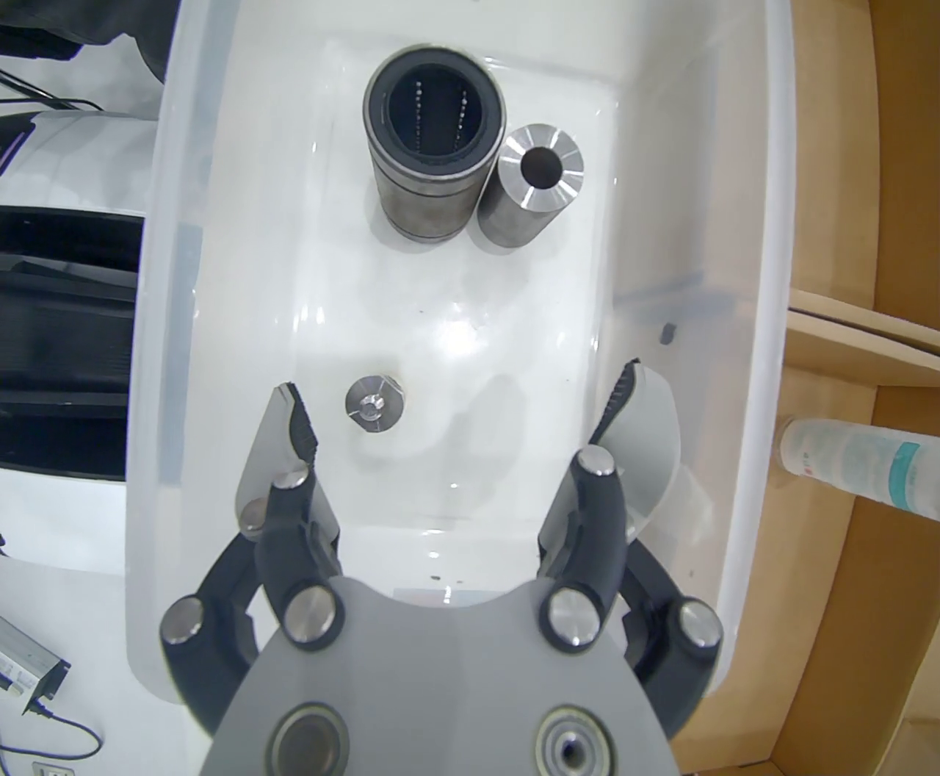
To grasp the small round silver metal stud, the gripper must open about 2.4 cm.
Between the large dark steel cylindrical bearing and the small round silver metal stud, the one that comes first in depth is the large dark steel cylindrical bearing.
Of the shorter bright silver metal bushing and the translucent white plastic tray, the one with the larger depth is the shorter bright silver metal bushing.
